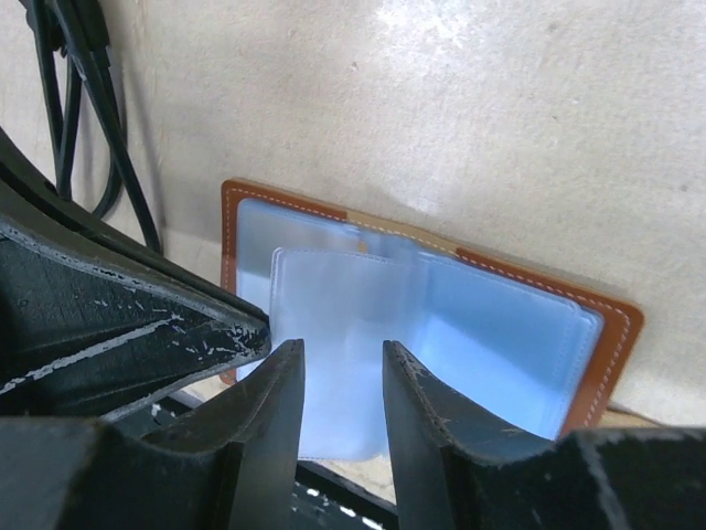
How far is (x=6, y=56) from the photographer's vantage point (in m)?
0.24

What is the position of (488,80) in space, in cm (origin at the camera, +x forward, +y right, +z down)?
(14.3, 4.0, -5.5)

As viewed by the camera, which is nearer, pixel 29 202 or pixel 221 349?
pixel 29 202

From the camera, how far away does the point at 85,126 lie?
230mm

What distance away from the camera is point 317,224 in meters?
0.18

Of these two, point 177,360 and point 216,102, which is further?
point 216,102

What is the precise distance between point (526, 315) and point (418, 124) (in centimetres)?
7.1

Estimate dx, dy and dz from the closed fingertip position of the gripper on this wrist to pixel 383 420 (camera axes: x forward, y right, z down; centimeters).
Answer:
(3.7, 1.5, 3.2)

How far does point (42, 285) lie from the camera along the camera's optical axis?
0.12m

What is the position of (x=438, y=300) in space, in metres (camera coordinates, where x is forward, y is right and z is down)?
(0.171, 0.030, 0.013)

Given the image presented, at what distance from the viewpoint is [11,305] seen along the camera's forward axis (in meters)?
0.12

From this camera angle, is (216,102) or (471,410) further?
(216,102)

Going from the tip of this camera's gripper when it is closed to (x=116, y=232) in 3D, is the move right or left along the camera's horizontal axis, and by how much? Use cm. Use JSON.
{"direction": "left", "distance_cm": 7.1}

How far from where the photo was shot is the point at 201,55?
0.19 metres

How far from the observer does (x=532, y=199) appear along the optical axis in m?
0.15

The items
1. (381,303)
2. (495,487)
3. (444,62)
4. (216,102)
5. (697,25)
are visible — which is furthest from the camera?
(216,102)

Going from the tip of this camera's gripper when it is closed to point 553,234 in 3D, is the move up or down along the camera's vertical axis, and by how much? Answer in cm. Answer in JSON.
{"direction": "up", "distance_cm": 3.8}

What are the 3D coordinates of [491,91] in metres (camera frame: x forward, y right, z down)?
(0.143, 0.041, -0.052)

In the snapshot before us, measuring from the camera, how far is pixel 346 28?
0.513 feet

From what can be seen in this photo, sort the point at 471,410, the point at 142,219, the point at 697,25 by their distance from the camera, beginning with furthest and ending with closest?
the point at 142,219
the point at 697,25
the point at 471,410

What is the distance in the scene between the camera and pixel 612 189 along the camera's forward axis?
13.7cm

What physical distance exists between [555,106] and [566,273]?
0.05 meters

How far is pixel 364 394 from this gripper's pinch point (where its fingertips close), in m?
0.04

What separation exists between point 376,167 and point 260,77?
2.20 inches

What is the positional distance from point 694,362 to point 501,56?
0.353 feet

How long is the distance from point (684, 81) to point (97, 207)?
0.24 meters

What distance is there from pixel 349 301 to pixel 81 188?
170 millimetres
